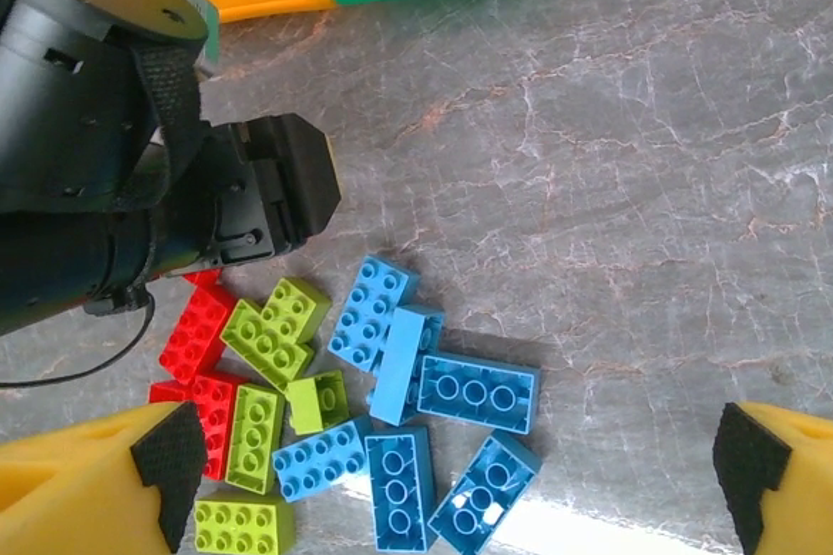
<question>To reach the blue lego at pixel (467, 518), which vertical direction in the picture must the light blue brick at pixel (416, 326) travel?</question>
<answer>down</answer>
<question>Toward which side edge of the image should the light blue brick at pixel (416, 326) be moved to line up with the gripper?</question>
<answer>right</answer>
